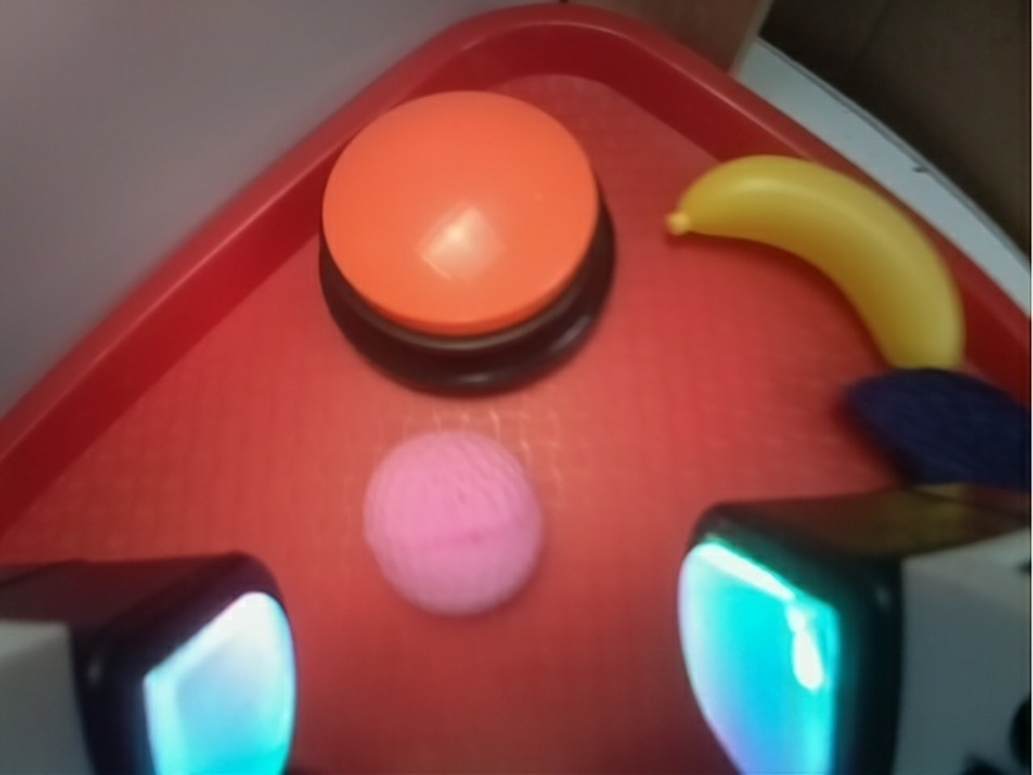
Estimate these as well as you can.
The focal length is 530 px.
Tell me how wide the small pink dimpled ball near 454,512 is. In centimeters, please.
Approximately 3.9 cm.
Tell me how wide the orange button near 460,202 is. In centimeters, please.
Approximately 7.0 cm.
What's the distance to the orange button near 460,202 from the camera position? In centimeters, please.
Approximately 13.0 cm.
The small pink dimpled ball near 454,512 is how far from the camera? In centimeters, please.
Approximately 11.7 cm.
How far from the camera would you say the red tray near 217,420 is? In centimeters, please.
Approximately 15.8 cm.
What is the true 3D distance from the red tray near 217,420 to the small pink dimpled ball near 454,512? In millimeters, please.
Approximately 87 mm.
